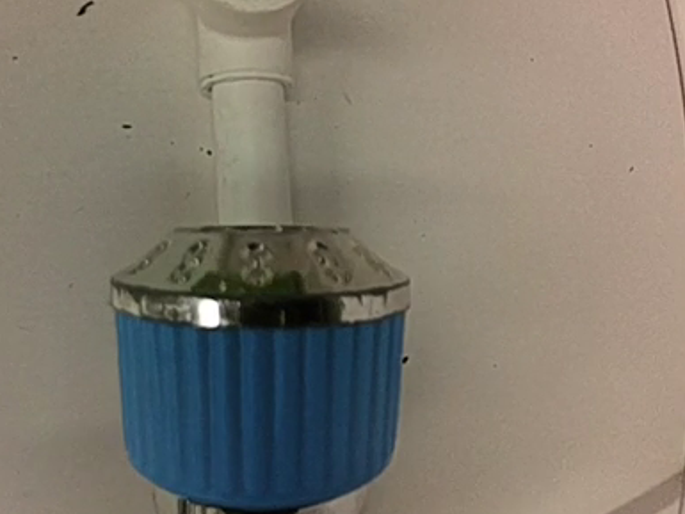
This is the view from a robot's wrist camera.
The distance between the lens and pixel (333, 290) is 6cm.
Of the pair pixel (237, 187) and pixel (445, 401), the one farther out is pixel (445, 401).
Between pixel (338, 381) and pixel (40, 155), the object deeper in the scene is pixel (40, 155).
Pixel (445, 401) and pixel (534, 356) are 7cm apart.
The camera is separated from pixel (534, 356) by 32cm.
